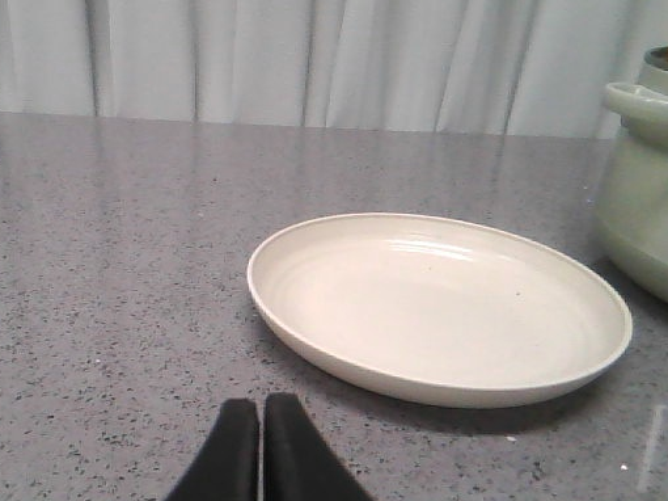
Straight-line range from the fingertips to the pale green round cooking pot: 33.8 centimetres.
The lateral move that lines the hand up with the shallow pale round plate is 9.7 centimetres right.
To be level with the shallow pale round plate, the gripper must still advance 23.1 centimetres.
